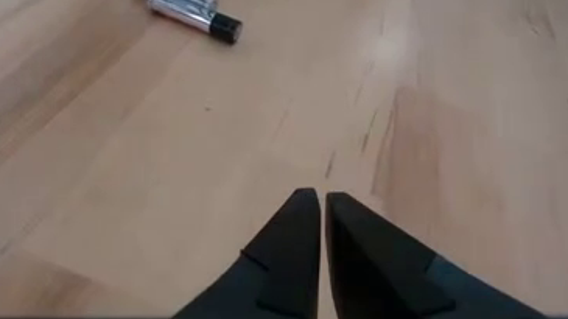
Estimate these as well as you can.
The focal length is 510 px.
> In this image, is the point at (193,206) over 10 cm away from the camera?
Yes.
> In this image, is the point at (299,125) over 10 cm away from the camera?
Yes.
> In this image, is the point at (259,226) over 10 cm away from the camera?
Yes.
